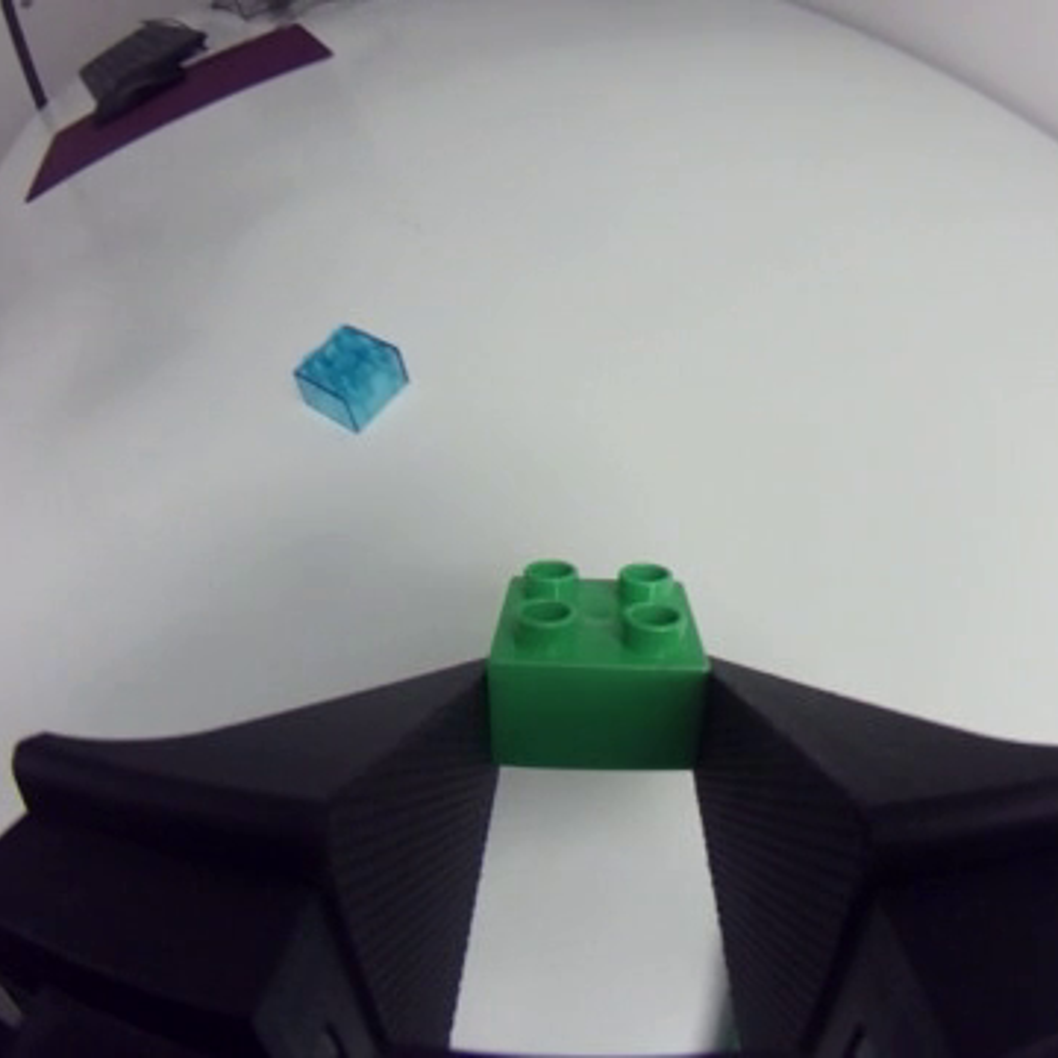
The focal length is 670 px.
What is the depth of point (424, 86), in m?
0.447
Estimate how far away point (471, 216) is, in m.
0.328
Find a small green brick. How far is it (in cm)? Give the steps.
Position in the image: (606, 662)
Endpoints: (486, 664), (709, 664)
Size in pixels = 709 - 486 = 223 px
Actual size ≈ 3.3 cm
Distance = focal length * actual size / size in pixels = 670 * 3.3 / 223 = 9.9 cm
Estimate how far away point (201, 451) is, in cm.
24.0
